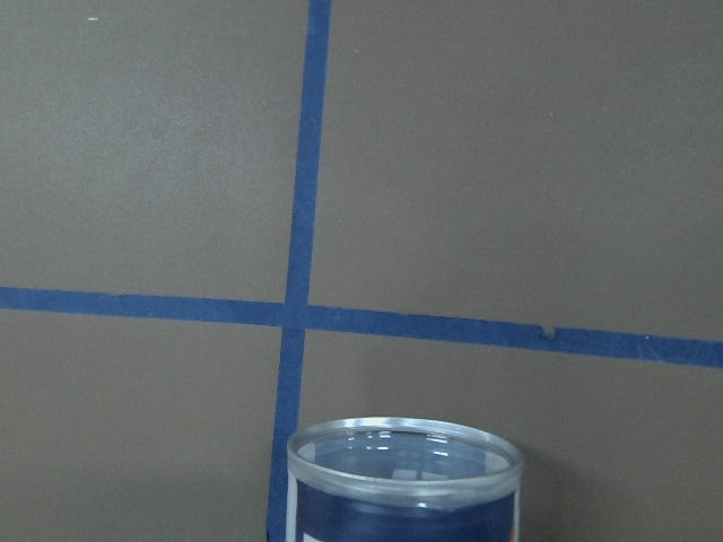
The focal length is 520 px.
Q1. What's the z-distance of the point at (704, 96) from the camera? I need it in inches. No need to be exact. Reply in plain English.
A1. It's roughly 8 inches from the lens.

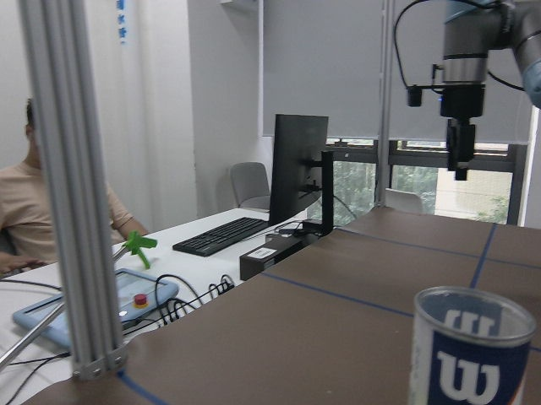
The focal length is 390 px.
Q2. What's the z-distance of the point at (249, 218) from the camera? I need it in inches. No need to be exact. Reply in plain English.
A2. It's roughly 65 inches from the lens.

